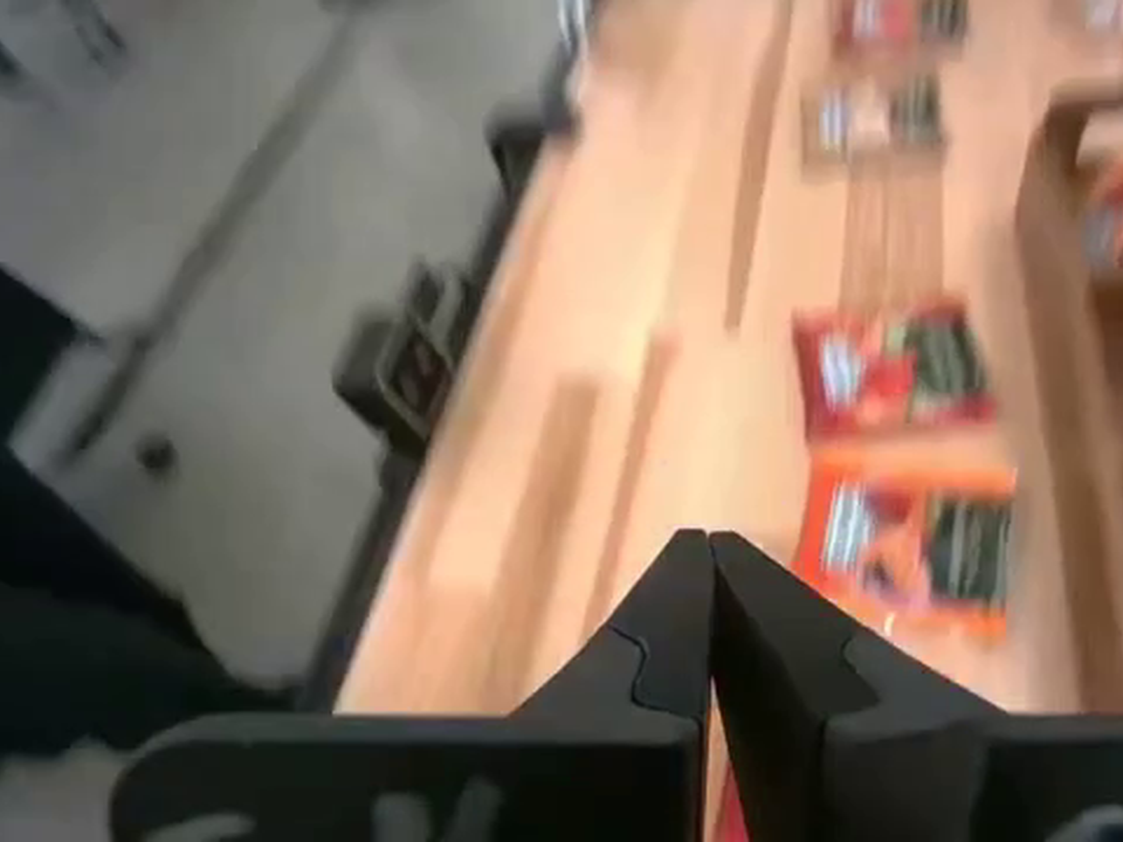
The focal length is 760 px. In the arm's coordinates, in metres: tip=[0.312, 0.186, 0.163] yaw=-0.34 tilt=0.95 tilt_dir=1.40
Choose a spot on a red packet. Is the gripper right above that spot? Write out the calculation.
Red packet: pixel (890, 366)
Spot straight below the gripper: (787, 761)
Gap right in the image ≈ 0.060 m
Gap up in the image ≈ 0.156 m
Image right, in the arm's axes = (cos(yaw), sin(yaw)) = (cos(-0.34), sin(-0.34)) = (0.943, -0.333)
Image up, in the arm's axes = (-sin(yaw), cos(yaw)) = (0.333, 0.943)
Move = gap right × image right + gap up × image up = 0.060 × (0.943, -0.333) + 0.156 × (0.333, 0.943) = (0.109, 0.127) m
Goal = tip + move = (0.312, 0.186) + (0.109, 0.127) = (0.421, 0.313) m
Distance to move = √(0.109² + 0.127²) = 0.167 m
Lined up (within 0.02 m)? 0.167 ≥ 0.02, so no
